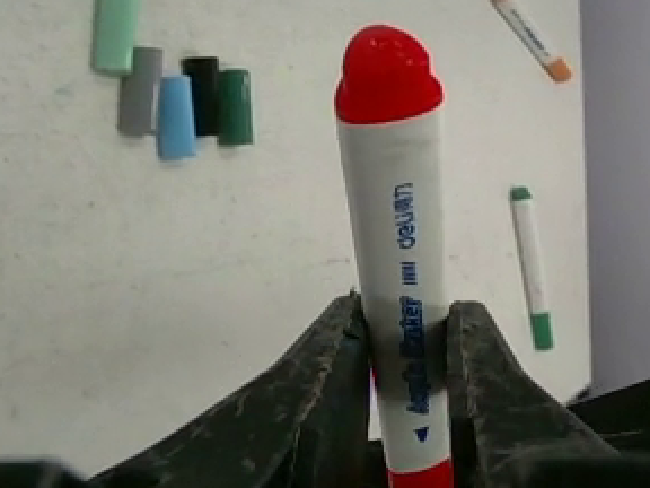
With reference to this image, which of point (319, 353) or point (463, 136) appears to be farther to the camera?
point (463, 136)

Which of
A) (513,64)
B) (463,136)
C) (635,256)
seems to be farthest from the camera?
(635,256)

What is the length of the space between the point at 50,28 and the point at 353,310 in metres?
0.206

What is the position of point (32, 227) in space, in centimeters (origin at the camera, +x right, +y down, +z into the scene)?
(-9.3, -0.6, 29.9)

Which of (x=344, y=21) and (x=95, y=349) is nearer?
(x=95, y=349)

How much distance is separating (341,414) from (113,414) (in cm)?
24.0

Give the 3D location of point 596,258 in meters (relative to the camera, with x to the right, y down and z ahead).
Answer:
(0.240, 0.013, 0.761)

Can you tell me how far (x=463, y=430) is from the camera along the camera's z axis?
0.089 metres

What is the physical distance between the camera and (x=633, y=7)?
0.707 m

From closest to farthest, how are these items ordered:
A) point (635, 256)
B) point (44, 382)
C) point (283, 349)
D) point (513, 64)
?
point (44, 382) < point (283, 349) < point (513, 64) < point (635, 256)

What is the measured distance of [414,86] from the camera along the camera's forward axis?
4.42 inches

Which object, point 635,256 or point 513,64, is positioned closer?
point 513,64

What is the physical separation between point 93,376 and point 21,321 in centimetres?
3.6

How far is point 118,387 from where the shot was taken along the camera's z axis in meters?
0.329

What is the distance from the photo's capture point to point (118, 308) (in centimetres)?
32.8

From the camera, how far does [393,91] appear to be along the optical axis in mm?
112

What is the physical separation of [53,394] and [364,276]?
0.673 feet

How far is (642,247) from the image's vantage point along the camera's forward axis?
73.5 centimetres

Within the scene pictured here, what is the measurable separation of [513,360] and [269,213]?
28.7 centimetres

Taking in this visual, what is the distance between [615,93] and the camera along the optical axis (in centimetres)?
72.6

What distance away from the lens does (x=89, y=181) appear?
316mm

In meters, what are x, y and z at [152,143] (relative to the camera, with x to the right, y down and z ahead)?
(-0.063, -0.037, 0.337)

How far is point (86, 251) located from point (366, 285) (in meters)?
0.204
